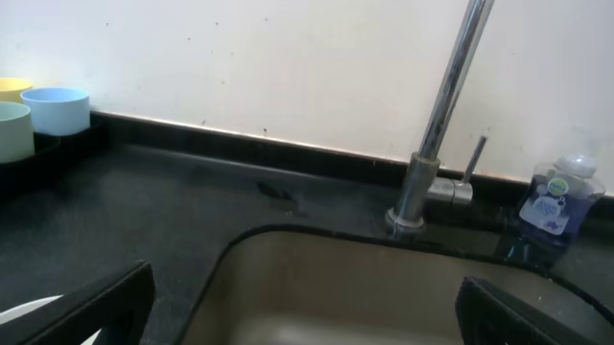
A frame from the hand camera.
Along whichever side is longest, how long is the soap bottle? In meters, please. 0.129 meters
